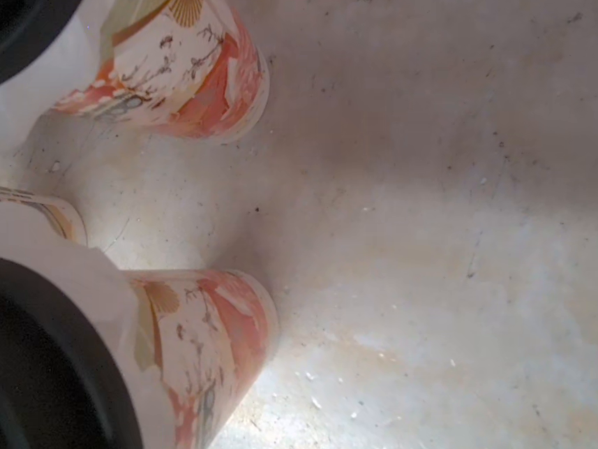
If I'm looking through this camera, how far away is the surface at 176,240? 10.5 inches
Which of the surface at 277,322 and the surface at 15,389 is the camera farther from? the surface at 277,322
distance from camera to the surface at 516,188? 9.2 inches
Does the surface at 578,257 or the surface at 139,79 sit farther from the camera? the surface at 578,257
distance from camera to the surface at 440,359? 9.5 inches
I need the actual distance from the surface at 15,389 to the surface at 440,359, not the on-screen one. 8.0 inches
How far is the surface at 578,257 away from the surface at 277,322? 5.4 inches
